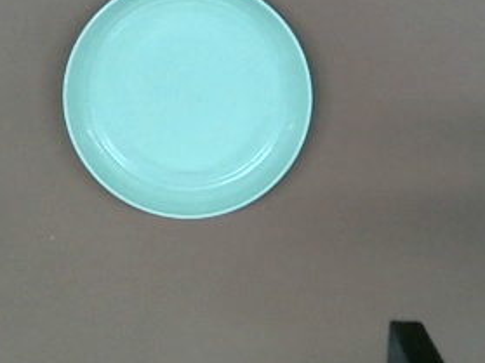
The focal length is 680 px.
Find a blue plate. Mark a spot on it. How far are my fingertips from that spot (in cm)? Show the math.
Where the fingertips would meet: pixel (196, 336), depth ≈ 16.4 cm
Blue plate: pixel (188, 92), depth ≈ 55.6 cm
Forward = object depth - fingertip depth = 55.6 - 16.4 = 39.2 cm
Right of the fingertips ≈ -3.2 cm
Down from the fingertips ≈ -5.8 cm
Total distance = sqrt(forward^2 + right^2 + down^2) = sqrt(39.2^2 + (-3.2)^2 + (-5.8)^2) = 39.8 cm
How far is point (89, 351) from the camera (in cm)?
60.9
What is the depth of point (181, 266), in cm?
59.3
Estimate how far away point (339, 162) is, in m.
0.577
